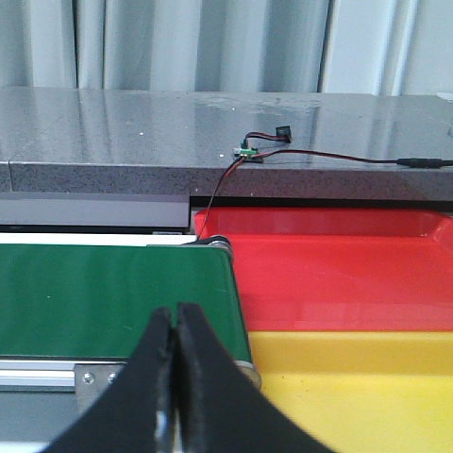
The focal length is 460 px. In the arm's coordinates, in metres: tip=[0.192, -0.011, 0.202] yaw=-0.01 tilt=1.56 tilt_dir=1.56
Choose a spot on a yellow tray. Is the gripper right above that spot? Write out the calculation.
Yellow tray: at (362, 387)
Where the gripper would land: below the picture
Offset right in the picture ~ 0.139 m
Offset up in the picture ~ 0.191 m
Picture right, in the arm's axes = (cos(yaw), sin(yaw)) = (cos(-0.01), sin(-0.01)) = (1.000, -0.010)
Picture up, in the arm's axes = (-sin(yaw), cos(yaw)) = (0.010, 1.000)
Move = offset right * picture right + offset up * picture up = 0.139 * (1.000, -0.010) + 0.191 * (0.010, 1.000) = (0.141, 0.190) m
Goal = tip + move = (0.192, -0.011) + (0.141, 0.190) = (0.333, 0.179) m
Length of the move = sqrt(0.141**2 + 0.190**2) = 0.237 m
Lined up (within 0.02 m)? 0.237 >= 0.02, so no
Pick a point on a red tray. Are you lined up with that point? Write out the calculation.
Red tray: at (344, 275)
Where the gripper would land: below the picture
Offset right in the picture ~ 0.183 m
Offset up in the picture ~ 0.365 m
Picture right, in the arm's axes = (cos(yaw), sin(yaw)) = (cos(-0.01), sin(-0.01)) = (1.000, -0.010)
Picture up, in the arm's axes = (-sin(yaw), cos(yaw)) = (0.010, 1.000)
Move = offset right * picture right + offset up * picture up = 0.183 * (1.000, -0.010) + 0.365 * (0.010, 1.000) = (0.187, 0.363) m
Goal = tip + move = (0.192, -0.011) + (0.187, 0.363) = (0.379, 0.352) m
Length of the move = sqrt(0.187**2 + 0.363**2) = 0.408 m
Lined up (within 0.02 m)? 0.408 >= 0.02, so no
